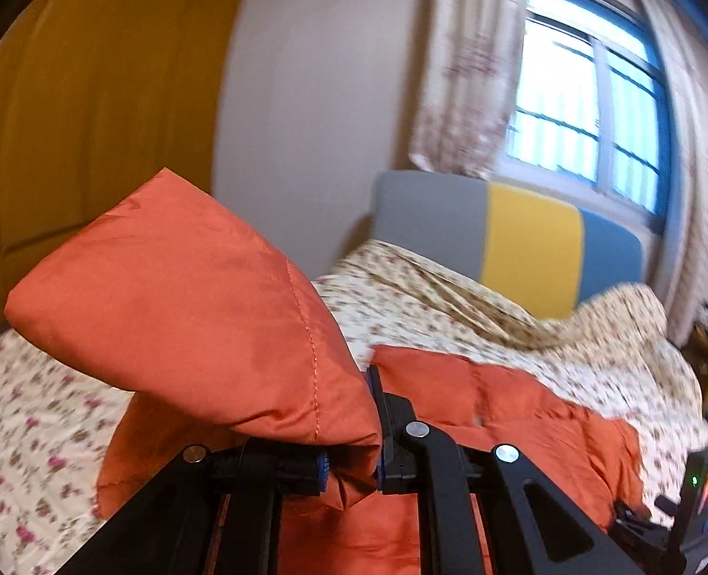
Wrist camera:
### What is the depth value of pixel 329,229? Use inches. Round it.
54 in

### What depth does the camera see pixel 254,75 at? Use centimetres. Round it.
120 cm

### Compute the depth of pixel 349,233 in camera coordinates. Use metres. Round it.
1.34 m

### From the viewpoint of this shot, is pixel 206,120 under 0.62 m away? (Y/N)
N

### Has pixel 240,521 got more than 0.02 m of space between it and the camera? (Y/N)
Y

